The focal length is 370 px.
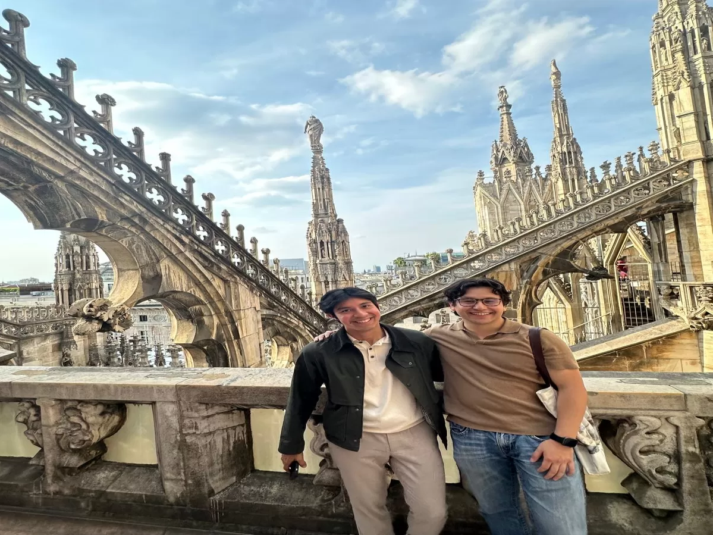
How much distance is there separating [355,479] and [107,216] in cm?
630

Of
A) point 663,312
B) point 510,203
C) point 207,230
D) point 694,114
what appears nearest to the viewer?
point 207,230

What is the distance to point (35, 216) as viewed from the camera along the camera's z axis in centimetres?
582

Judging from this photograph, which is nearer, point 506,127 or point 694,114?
point 694,114

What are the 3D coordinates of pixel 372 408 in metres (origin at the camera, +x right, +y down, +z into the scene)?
(0.08, 0.69, 1.82)

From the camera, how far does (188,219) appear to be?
299 inches

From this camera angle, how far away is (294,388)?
73.1 inches

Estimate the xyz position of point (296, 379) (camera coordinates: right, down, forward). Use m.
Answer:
(-0.30, 0.55, 1.85)

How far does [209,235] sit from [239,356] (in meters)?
2.75

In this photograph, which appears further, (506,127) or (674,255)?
(506,127)

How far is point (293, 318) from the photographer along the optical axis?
10.6 meters

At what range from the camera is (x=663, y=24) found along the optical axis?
44.5ft

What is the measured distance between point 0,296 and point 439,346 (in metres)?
63.8

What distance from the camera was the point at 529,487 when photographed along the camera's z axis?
1.64 metres

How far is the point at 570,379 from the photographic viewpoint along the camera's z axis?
1571 mm

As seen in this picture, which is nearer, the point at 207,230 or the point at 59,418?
the point at 59,418

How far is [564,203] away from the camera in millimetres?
11959

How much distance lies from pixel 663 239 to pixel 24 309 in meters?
29.0

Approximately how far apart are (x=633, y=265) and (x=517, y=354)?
25.5 metres

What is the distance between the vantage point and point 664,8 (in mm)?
13707

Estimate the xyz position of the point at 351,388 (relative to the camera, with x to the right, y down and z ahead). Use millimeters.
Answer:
(-26, 579, 1795)

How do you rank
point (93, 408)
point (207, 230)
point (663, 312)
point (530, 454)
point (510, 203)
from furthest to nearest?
1. point (510, 203)
2. point (663, 312)
3. point (207, 230)
4. point (93, 408)
5. point (530, 454)

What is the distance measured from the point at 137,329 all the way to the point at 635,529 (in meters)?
47.3
